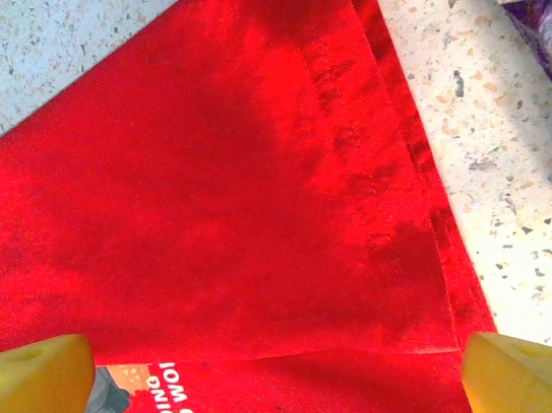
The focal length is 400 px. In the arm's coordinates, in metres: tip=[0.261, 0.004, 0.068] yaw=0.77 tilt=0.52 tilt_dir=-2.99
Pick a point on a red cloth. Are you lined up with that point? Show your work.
Red cloth: pixel (225, 200)
Spot straight below the gripper: (344, 276)
Gap right in the image ≈ -0.049 m
Gap up in the image ≈ 0.025 m
Image right, in the arm's axes = (cos(yaw), sin(yaw)) = (cos(0.77), sin(0.77)) = (0.718, 0.696)
Image up, in the arm's axes = (-sin(yaw), cos(yaw)) = (-0.696, 0.718)
Move = gap right × image right + gap up × image up = -0.049 × (0.718, 0.696) + 0.025 × (-0.696, 0.718) = (-0.053, -0.016) m
Goal = tip + move = (0.261, 0.004) + (-0.053, -0.016) = (0.208, -0.012) m
Length of the move = √((-0.053)² + (-0.016)²) = 0.055 m
Lined up (within 0.02 m)? 0.055 ≥ 0.02, so no
